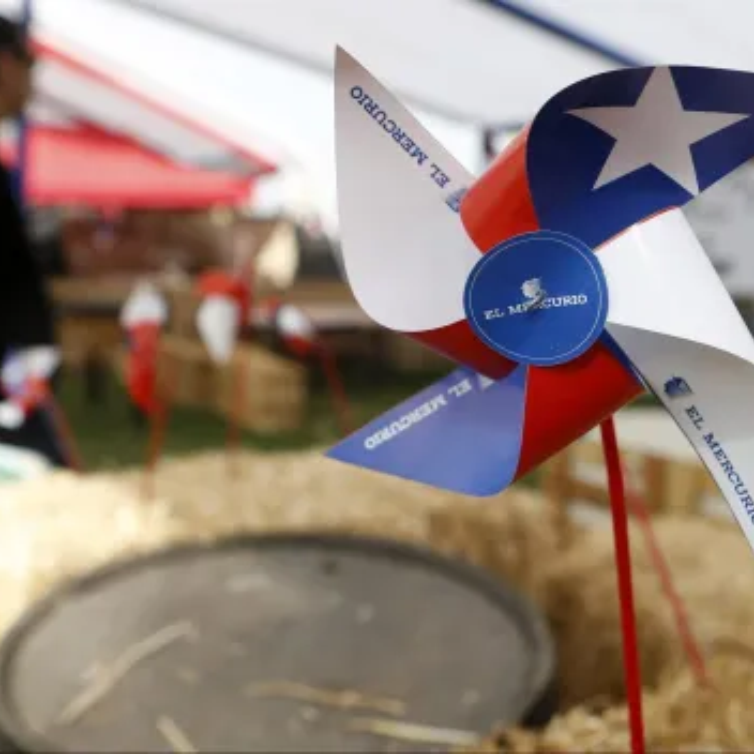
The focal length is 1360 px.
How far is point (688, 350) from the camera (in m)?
1.317
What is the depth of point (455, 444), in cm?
139.8
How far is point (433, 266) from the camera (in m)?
1.384
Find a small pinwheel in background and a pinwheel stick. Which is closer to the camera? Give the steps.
Small pinwheel in background: pixel (146, 367), depth: about 239.6 cm
Pinwheel stick: pixel (671, 592), depth: about 173.9 cm
Compare the depths: 173.9 < 239.6
Answer: pinwheel stick
